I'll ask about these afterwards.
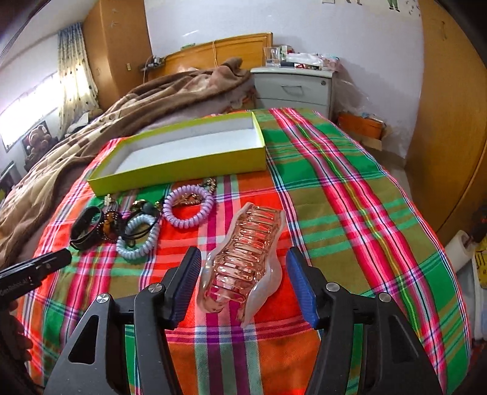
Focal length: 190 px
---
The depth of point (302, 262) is 3.8 inches.
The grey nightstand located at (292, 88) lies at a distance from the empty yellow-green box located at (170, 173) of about 31.1 inches.
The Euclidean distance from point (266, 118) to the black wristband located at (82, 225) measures 15.3 inches.
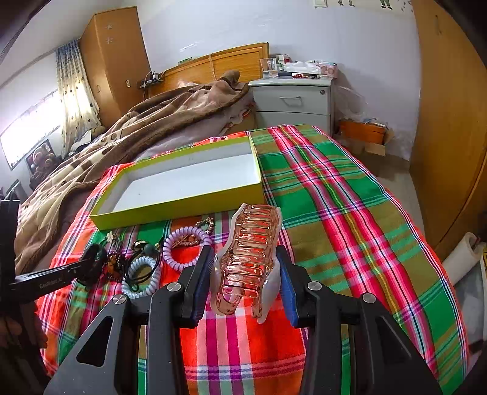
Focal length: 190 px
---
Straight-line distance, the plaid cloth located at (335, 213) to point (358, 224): 1.2 inches.
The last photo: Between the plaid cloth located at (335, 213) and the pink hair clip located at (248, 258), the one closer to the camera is the pink hair clip.
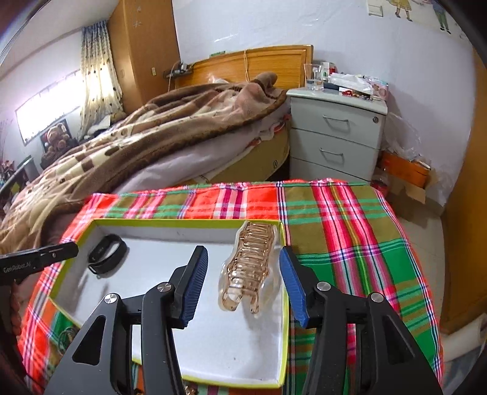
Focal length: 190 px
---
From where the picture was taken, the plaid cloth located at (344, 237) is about 7.4 inches away.
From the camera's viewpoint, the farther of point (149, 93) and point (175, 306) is point (149, 93).
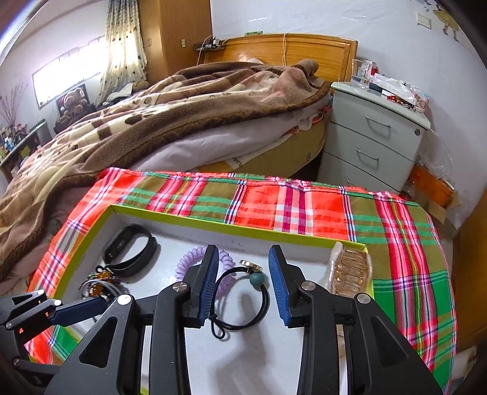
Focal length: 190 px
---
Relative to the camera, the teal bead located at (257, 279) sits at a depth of 5.6 inches.
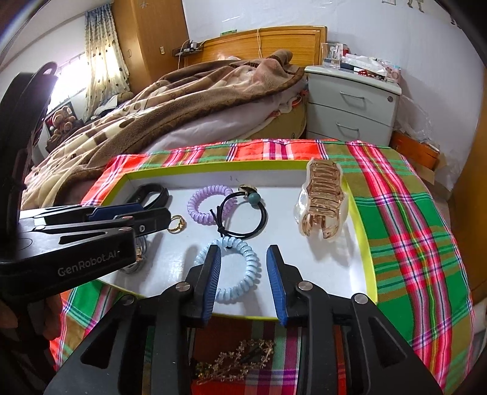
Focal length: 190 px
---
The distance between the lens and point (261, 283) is 5.4 inches.
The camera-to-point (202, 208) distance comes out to 7.9 inches.
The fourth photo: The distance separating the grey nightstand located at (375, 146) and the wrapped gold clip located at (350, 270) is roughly 25.7 inches.
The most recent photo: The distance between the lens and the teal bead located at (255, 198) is 7.4 inches.
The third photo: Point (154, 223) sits 8.1 inches from the camera.
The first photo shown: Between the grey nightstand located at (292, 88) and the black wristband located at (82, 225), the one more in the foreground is the black wristband.
